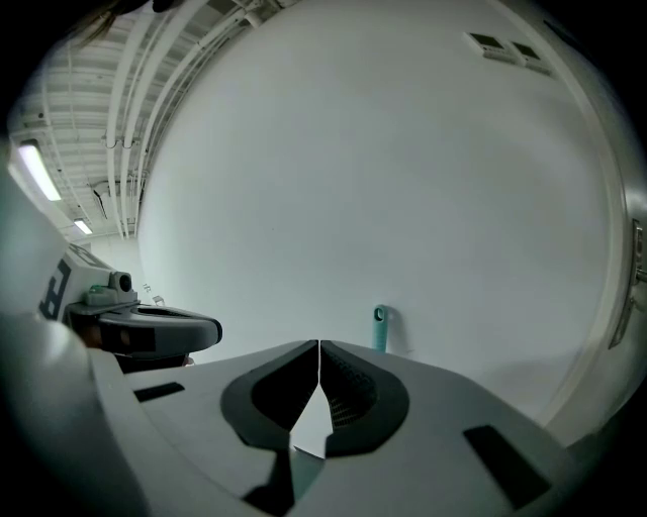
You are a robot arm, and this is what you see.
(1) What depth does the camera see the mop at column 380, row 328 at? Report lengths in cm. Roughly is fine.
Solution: 22
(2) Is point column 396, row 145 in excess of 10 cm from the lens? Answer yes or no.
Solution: yes
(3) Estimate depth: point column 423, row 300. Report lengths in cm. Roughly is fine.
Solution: 21
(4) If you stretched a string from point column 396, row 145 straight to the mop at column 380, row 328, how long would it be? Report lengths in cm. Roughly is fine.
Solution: 29
